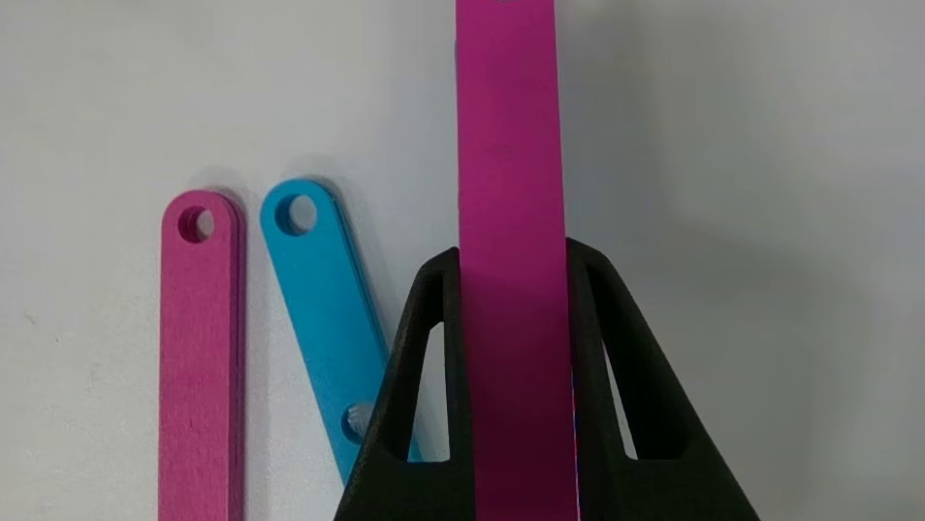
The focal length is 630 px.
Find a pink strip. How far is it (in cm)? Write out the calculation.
Position in the image: (506, 132)
Edges: (458, 259), (567, 253)
Size in the image = √((567 − 458)² + (259 − 253)²) = 109 px
Actual size ≈ 2.1 cm
Distance from the camera = focal length × actual size ÷ size in the image = 630 × 2.1 ÷ 109 = 12.1 cm
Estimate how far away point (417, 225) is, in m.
0.151
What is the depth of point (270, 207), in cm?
14.7
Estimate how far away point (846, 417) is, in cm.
14.0
